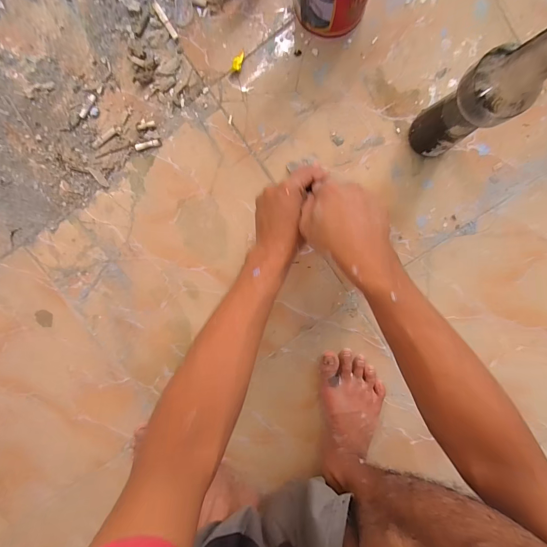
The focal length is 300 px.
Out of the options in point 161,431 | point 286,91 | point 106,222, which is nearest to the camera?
point 161,431

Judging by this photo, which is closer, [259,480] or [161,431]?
[161,431]

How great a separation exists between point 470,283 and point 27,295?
0.75 meters

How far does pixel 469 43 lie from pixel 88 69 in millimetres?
569

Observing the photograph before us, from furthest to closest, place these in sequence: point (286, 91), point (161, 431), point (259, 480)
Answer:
point (259, 480) > point (286, 91) > point (161, 431)

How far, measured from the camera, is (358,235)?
1.070 feet

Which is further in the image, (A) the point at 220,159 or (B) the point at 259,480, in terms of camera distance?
(B) the point at 259,480

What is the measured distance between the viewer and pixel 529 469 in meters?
0.26

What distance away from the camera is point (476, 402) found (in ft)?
0.93

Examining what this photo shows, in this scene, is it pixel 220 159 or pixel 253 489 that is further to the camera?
pixel 253 489

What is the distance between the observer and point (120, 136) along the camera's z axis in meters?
0.49

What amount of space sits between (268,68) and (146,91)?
190mm

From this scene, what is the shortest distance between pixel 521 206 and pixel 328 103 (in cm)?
33.7

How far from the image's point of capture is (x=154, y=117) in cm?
48.2

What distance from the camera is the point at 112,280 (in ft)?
1.73

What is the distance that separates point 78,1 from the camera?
46.4 cm

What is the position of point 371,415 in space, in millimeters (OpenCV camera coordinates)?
(163, 237, 494)

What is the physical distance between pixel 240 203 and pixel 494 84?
0.34 metres

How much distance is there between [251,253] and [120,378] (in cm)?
36.1

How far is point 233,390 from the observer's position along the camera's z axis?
1.045 ft

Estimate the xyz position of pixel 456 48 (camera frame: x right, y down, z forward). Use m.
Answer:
(0.269, -0.330, 0.443)

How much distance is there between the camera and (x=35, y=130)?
0.49 m

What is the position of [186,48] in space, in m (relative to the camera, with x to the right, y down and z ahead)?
(-0.130, -0.337, 0.463)
